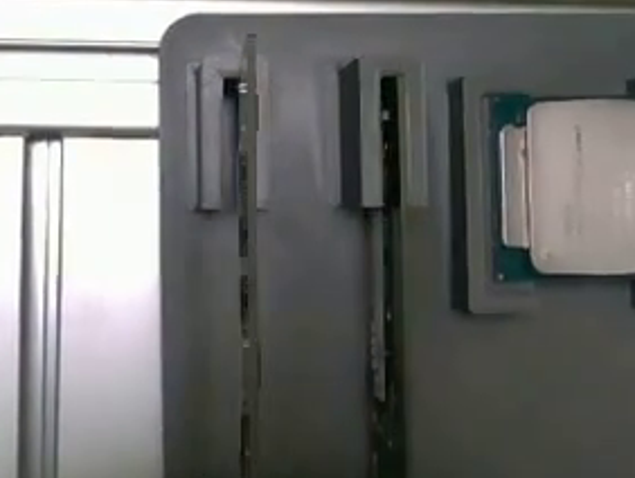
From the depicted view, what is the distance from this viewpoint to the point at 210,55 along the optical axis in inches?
8.51

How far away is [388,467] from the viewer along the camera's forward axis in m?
0.224

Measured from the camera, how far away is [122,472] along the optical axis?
22.3 centimetres

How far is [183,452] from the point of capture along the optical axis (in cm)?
21.8

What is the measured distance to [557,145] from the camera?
221 mm

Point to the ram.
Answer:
[251, 280]

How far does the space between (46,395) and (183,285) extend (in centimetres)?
4.7

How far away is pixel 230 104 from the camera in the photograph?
0.674 ft

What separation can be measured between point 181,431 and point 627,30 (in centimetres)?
15.3

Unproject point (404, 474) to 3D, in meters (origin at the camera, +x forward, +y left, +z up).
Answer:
(0.223, -0.020, -0.056)

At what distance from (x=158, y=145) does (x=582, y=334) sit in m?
0.117

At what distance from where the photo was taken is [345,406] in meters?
0.226

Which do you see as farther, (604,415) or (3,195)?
(604,415)

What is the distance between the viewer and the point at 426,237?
22.9cm

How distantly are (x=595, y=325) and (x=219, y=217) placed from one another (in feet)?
0.325

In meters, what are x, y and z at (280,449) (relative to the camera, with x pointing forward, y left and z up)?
(0.222, 0.010, -0.051)

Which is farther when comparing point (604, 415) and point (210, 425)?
point (604, 415)
